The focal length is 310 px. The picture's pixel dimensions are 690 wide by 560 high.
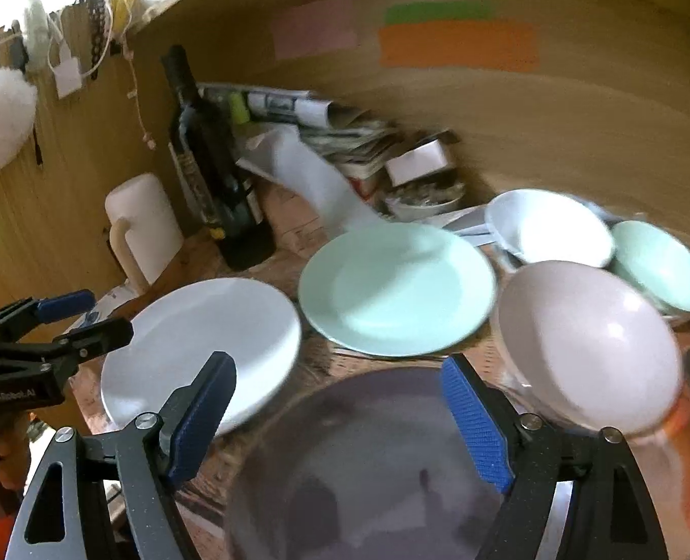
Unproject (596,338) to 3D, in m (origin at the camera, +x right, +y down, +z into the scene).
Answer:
(0.206, 0.048, 0.193)

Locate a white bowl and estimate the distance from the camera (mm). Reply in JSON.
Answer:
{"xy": [549, 226], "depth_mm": 305}

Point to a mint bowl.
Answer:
[661, 267]

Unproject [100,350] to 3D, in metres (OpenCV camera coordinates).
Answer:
(-0.132, 0.039, 0.130)

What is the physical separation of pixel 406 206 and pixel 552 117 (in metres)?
0.222

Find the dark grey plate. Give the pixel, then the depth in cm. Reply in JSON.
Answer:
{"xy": [371, 475], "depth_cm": 16.2}

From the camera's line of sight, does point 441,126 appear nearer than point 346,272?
No

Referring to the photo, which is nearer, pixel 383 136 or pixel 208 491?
pixel 208 491

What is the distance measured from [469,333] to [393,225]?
0.174 meters

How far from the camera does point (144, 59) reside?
0.278 metres

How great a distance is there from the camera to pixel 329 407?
19.0cm

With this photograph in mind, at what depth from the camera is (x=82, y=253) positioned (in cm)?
30.0

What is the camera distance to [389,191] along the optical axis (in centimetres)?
38.0

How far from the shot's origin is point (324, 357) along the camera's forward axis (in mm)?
246

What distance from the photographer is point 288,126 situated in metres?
0.327

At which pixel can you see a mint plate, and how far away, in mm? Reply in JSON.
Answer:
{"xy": [396, 287], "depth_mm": 297}

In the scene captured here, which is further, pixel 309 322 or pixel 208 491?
pixel 309 322

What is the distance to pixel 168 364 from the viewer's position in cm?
25.3

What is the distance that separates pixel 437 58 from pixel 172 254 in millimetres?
410

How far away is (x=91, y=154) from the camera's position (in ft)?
0.901

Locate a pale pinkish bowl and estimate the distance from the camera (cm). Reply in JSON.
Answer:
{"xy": [590, 343], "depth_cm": 19.5}

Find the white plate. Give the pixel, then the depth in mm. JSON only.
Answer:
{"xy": [203, 338], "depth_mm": 276}

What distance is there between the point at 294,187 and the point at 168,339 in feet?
0.707
